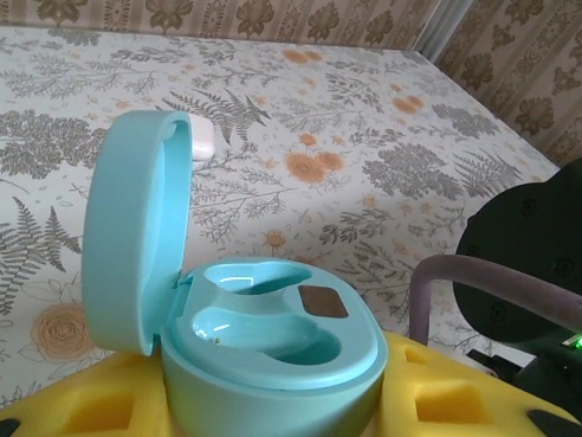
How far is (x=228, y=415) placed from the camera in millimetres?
66

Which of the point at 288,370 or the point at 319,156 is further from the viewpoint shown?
the point at 319,156

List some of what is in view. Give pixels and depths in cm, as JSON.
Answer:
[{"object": "charging case", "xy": [270, 377], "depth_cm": 6.5}]

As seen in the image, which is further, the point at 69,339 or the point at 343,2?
the point at 343,2

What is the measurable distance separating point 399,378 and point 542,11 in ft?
2.97

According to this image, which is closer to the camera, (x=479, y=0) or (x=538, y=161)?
(x=538, y=161)

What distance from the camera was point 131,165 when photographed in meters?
0.06

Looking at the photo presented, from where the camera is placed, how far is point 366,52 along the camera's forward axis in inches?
31.72

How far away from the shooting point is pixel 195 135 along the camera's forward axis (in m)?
0.43

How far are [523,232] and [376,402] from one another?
0.371 ft

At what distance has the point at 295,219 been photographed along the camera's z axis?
43.5 centimetres

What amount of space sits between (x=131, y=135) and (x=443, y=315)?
40.1cm

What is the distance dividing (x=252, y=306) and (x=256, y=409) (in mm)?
26

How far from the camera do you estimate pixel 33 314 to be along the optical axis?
0.28 m

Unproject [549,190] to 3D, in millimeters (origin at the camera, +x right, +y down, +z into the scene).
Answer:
(87, -10, 159)

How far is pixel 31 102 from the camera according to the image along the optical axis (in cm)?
41.0

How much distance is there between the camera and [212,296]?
3.55 inches

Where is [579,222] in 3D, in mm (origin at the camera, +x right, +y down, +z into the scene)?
(89, 1, 147)
